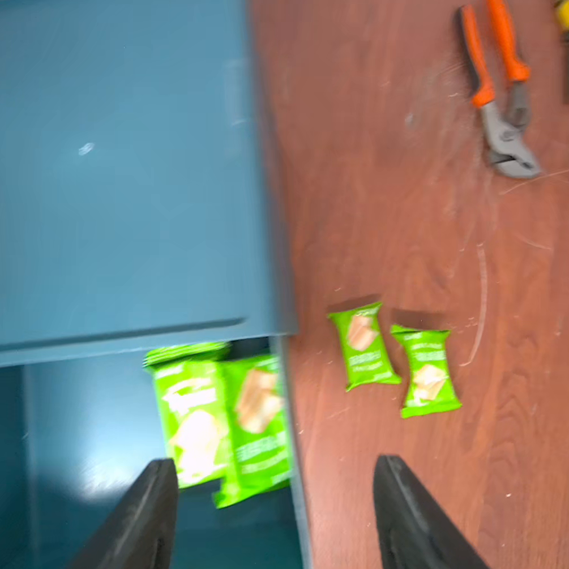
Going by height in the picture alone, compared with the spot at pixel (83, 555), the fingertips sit higher.
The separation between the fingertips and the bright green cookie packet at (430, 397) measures 0.30 m.
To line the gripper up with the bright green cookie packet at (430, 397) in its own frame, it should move 0.14 m to the right and 0.17 m down.
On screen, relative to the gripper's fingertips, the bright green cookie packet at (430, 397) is higher.
